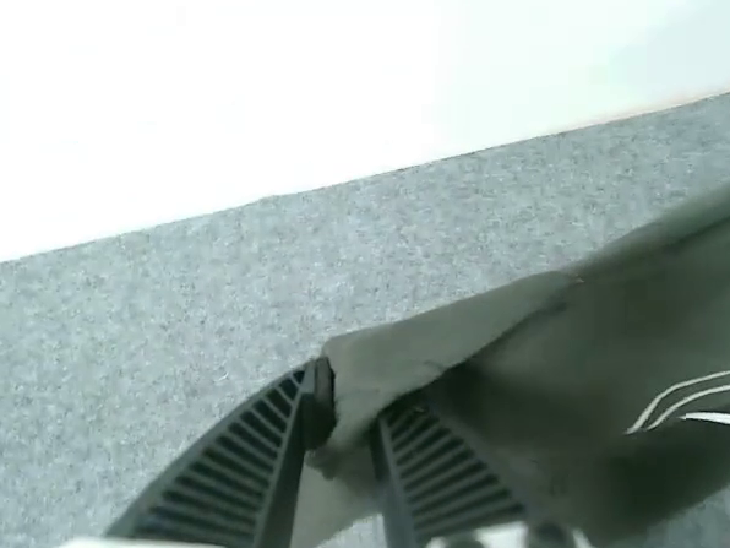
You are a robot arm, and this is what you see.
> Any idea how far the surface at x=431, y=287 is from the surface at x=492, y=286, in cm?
5.0 cm
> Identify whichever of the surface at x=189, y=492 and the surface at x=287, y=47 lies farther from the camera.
The surface at x=287, y=47
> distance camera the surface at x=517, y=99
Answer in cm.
49.4 cm
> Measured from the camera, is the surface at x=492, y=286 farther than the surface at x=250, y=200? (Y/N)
N
